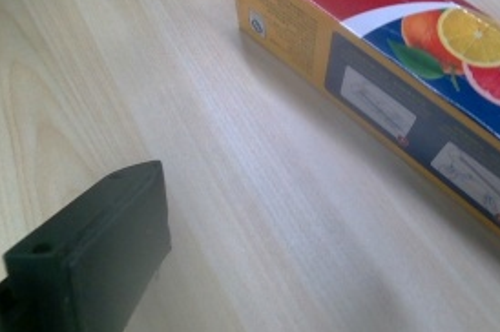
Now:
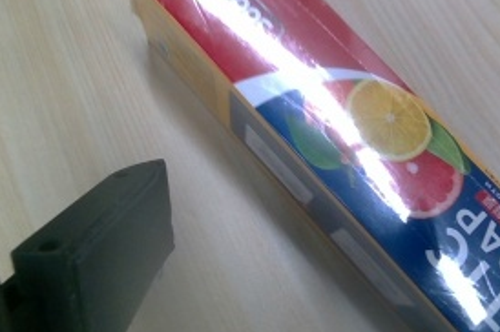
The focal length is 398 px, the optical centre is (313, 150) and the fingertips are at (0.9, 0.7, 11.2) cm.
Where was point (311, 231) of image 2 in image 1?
[411, 170]
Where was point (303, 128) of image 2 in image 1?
[406, 49]
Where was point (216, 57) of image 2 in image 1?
[321, 6]
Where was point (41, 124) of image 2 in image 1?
[161, 100]
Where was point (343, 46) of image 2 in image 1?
out of view
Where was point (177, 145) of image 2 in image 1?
[279, 109]
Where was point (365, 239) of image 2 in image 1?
[475, 138]
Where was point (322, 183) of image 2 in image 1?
[430, 91]
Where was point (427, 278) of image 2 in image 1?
out of view
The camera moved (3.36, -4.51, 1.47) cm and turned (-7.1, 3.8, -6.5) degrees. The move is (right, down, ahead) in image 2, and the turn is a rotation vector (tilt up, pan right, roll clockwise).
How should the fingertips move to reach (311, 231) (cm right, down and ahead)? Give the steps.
Match in image 1: (411, 170)
Lens distortion: small
Corrected for the turn = (411, 170) rotated by (7.1, -3.8, 6.5) degrees = (383, 130)
Disparity in y = 130 - 231 = -101 px
Pixels from centre = 130 - 150 = -20 px
Depth = (focal length * move down - pixels from centre * move ahead) / disparity = (398 * (-4.51) - (-20) * 1.47) / (-101) = (-1794.98 - (-29.4)) / (-101) = -1765.58 / (-101) = 17.5 cm
Right of the camera = (x - centre x) * depth / focal length = (311 - 313) * 17.5 / 398 = -0.1 cm
Down from the camera = (y - centre y) * depth / focal length = (231 - 150) * 17.5 / 398 = 3.6 cm
From the fingertips = (right, down, depth) - fingertips = (-0.1, 3.6, 17.5) - (0.9, 0.7, 11.2) = (-1.0, 2.9, 6.3) cm
Between the fingers? no
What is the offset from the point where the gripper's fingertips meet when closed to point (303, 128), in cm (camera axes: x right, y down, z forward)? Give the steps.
Match in image 1: (406, 49)
Lens distortion: small
Corrected for the turn = (406, 49) rotated by (7.1, -3.8, 6.5) degrees = (395, 7)
Disparity in y = 7 - 128 = -121 px
Pixels from centre = 7 - 150 = -143 px
Depth = (focal length * move down - pixels from centre * move ahead) / disparity = (398 * (-4.51) - (-143) * 1.47) / (-121) = (-1794.98 - (-210.21)) / (-121) = -1584.77 / (-121) = 13.1 cm
Right of the camera = (x - centre x) * depth / focal length = (303 - 313) * 13.1 / 398 = -0.3 cm
Down from the camera = (y - centre y) * depth / focal length = (128 - 150) * 13.1 / 398 = -0.7 cm
From the fingertips = (right, down, depth) - fingertips = (-0.3, -0.7, 13.1) - (0.9, 0.7, 11.2) = (-1.2, -1.4, 1.9) cm
Between the fingers? no
